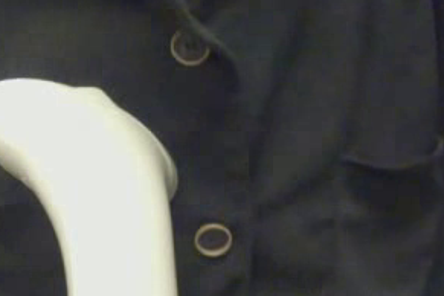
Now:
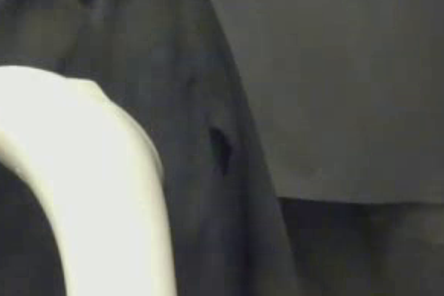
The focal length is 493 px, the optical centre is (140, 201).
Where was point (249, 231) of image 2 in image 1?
[438, 7]
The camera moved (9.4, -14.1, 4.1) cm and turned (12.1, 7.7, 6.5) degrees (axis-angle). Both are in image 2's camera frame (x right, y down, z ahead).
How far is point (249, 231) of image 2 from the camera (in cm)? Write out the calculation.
Match in image 1: (438, 7)
Lens distortion: too large to triangulate
Depth ≈ 30.2 cm
